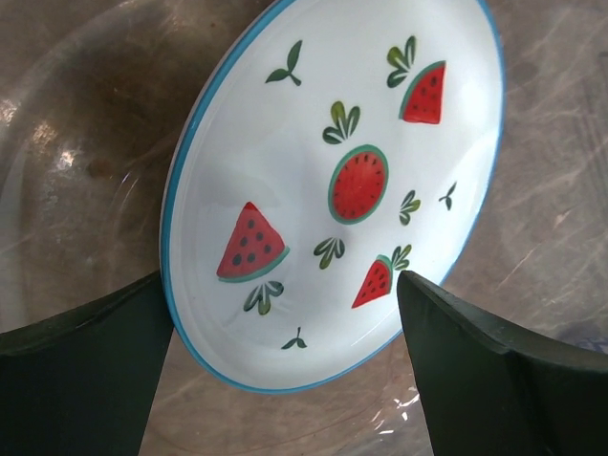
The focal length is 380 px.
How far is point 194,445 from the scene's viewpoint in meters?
0.260

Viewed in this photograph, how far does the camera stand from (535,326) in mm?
382

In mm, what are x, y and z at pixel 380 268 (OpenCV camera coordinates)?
(44, 23, 218)

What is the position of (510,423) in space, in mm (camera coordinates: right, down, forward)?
(38, 36, 67)

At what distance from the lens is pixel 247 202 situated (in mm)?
146

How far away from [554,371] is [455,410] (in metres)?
0.043

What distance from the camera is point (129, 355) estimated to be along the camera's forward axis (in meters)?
0.105

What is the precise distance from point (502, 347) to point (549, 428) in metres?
0.016

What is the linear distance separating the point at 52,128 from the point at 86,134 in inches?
0.47

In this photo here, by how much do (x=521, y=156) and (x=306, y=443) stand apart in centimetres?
28.2

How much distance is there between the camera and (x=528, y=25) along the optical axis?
21.3cm

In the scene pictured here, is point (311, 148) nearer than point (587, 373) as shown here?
No

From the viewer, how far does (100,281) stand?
0.182m

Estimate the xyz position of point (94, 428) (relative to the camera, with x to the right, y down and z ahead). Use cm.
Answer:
(-5.0, 4.8, 8.8)

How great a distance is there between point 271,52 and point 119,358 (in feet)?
0.342

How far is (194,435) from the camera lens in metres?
0.257

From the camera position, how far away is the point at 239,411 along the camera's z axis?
26.3 cm

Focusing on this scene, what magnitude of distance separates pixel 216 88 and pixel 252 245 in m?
0.064

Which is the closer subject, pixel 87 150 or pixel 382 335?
pixel 87 150

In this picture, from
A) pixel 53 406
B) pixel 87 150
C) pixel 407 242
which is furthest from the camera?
pixel 407 242

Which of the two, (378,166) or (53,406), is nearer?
(53,406)

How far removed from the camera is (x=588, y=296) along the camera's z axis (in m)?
0.401

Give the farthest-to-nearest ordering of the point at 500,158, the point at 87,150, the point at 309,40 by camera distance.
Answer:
the point at 500,158
the point at 87,150
the point at 309,40
